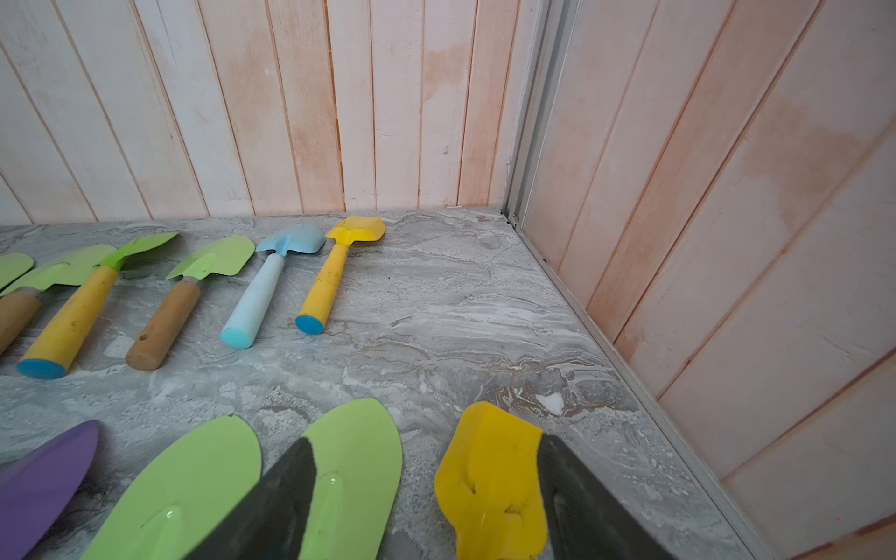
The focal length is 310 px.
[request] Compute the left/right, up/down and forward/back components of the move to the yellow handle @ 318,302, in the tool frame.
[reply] 10.3 centimeters to the left, then 5.8 centimeters down, then 18.1 centimeters forward
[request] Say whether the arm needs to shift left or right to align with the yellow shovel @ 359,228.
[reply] left
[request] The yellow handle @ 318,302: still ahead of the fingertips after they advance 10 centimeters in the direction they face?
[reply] yep
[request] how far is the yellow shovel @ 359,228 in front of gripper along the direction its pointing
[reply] roughly 29.7 centimeters
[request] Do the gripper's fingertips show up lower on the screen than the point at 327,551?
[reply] nope
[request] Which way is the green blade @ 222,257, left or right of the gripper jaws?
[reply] left
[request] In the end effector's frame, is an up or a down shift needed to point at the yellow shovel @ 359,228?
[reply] down
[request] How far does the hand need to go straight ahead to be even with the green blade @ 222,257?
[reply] roughly 25.3 centimeters
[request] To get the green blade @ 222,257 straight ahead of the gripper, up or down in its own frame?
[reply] down
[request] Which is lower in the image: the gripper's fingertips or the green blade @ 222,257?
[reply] the gripper's fingertips
